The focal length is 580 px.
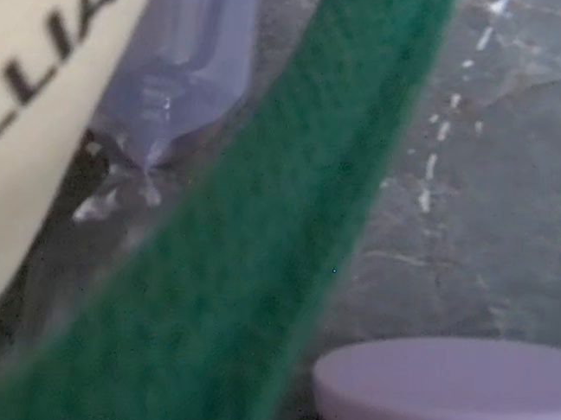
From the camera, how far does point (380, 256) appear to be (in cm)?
12.6

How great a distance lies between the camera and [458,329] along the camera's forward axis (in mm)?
126

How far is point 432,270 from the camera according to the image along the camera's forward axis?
126 mm

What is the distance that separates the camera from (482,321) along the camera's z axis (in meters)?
0.126

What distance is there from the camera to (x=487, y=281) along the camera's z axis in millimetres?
126

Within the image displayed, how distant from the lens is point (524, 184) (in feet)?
0.412

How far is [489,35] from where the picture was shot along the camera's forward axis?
0.125 meters

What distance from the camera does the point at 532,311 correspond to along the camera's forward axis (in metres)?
0.126
